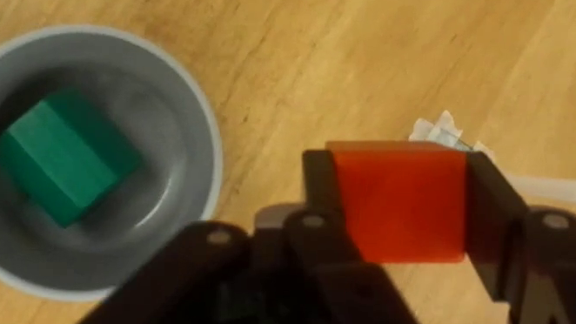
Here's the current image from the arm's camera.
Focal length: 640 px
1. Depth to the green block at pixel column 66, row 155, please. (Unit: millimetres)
216 mm.
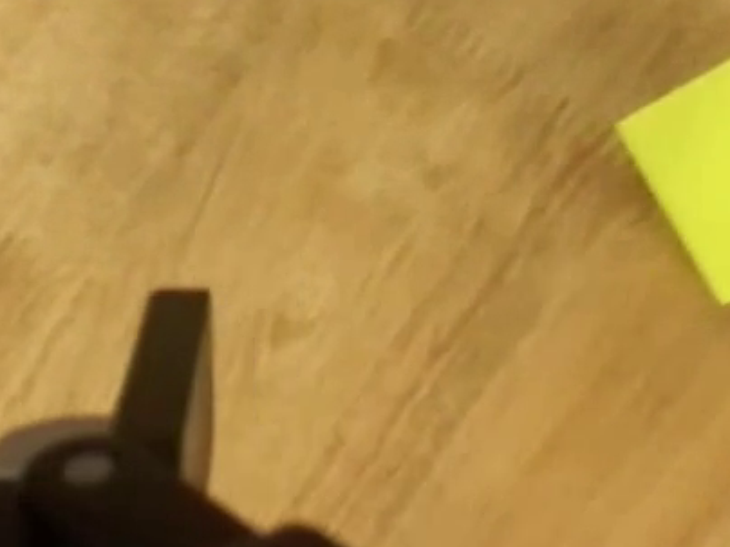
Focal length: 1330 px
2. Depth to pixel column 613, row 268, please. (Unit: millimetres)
245 mm.
